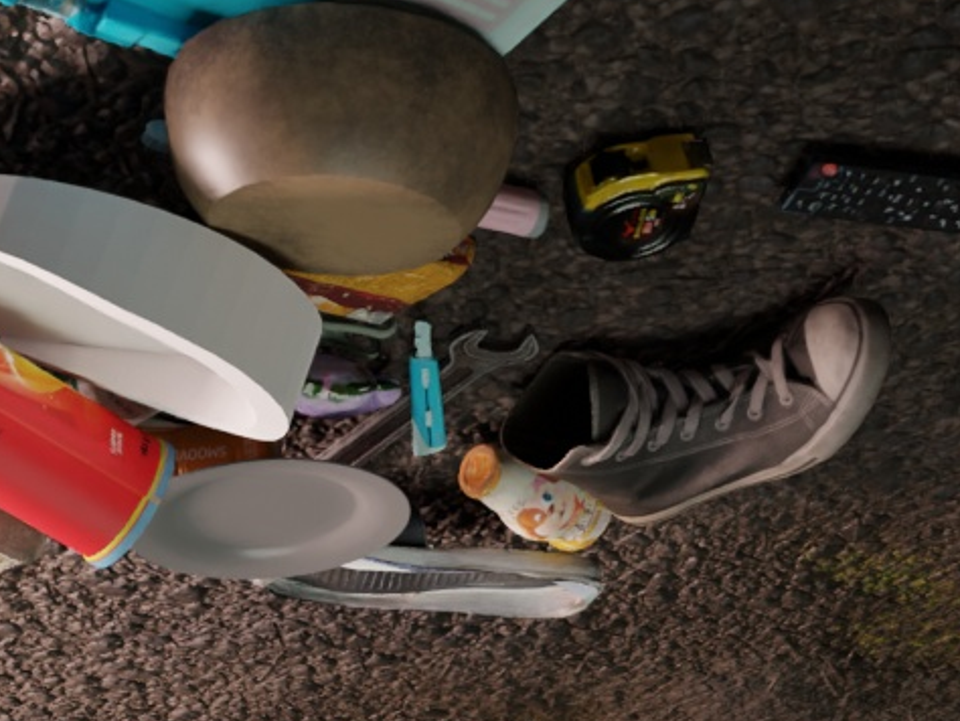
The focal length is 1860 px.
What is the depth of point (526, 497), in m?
1.194
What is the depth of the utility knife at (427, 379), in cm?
113.1
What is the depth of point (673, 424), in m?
1.067
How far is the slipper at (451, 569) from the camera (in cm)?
128.1
